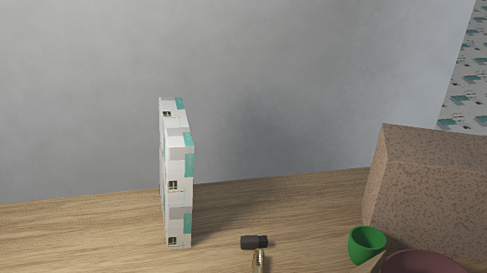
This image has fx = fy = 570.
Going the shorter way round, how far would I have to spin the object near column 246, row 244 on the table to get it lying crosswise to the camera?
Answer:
9°.
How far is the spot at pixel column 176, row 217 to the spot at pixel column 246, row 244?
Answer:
0.11 metres.
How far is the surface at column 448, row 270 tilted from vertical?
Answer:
41°.
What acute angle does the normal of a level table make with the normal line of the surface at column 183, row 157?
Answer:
90°.
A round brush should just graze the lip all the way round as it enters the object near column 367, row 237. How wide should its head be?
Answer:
0.05 metres.
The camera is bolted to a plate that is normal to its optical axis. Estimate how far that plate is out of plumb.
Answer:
31°.
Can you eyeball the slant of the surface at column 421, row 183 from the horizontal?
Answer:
90°.
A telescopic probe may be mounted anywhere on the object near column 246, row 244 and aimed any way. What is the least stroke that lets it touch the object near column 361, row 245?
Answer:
0.11 metres.
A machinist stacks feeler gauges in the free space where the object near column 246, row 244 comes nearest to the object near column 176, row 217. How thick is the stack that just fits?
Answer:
0.07 metres.
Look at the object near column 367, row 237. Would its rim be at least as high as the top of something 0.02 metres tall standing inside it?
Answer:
Yes.
